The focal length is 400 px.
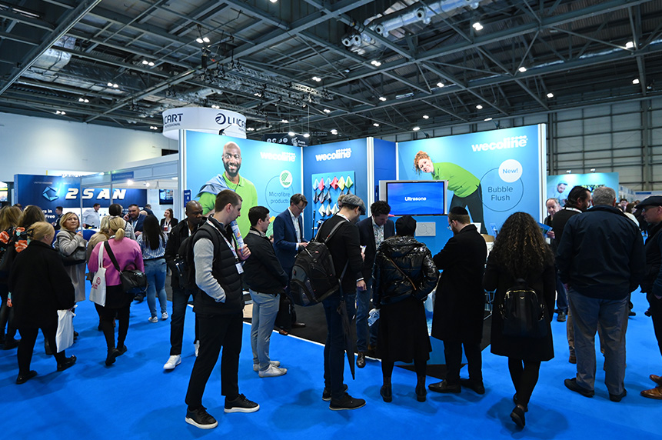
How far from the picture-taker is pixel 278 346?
4.09 m

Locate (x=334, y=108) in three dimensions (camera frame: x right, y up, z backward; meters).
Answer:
(0.16, 4.29, -15.04)

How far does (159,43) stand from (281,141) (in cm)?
387

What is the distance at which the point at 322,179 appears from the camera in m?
8.35

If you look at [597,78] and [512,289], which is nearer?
[512,289]

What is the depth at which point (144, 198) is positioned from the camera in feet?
47.3

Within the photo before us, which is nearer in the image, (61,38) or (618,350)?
(618,350)

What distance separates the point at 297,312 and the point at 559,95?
49.2ft

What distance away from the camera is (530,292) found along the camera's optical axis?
244 centimetres

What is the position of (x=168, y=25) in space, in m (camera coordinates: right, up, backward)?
(-3.73, 4.48, -9.17)

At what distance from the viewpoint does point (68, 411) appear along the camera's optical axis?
2965 mm

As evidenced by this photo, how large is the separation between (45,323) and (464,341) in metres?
3.30

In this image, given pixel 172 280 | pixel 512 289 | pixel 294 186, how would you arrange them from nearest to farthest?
pixel 512 289 < pixel 172 280 < pixel 294 186

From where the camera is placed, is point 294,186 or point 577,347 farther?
point 294,186

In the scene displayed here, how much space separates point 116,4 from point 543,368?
960 cm

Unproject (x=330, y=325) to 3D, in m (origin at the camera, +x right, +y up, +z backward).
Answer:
(0.00, -0.71, -2.74)

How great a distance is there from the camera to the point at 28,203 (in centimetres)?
1254

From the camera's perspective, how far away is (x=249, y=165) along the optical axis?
7.78 meters

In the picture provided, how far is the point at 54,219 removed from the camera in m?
12.6

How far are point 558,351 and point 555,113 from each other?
15980 mm

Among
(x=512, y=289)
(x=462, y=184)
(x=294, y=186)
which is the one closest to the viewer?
(x=512, y=289)

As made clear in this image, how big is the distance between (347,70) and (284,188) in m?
5.25

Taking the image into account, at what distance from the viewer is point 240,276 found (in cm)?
265
